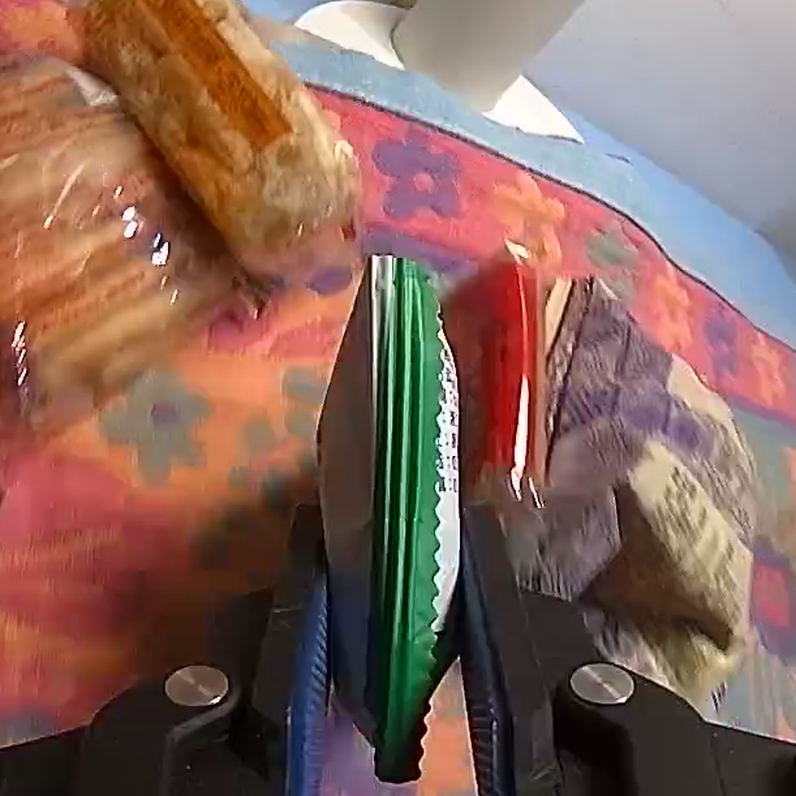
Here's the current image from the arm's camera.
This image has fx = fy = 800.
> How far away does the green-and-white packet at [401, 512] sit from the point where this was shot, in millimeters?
The camera is 98 mm from the green-and-white packet at [401, 512].
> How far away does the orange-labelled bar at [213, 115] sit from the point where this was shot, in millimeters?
The camera is 156 mm from the orange-labelled bar at [213, 115].
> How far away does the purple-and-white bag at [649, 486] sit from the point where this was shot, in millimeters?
The camera is 161 mm from the purple-and-white bag at [649, 486].
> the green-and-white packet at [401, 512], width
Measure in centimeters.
1.8 cm, roughly.
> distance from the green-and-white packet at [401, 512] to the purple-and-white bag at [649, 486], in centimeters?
Around 8.5 cm.
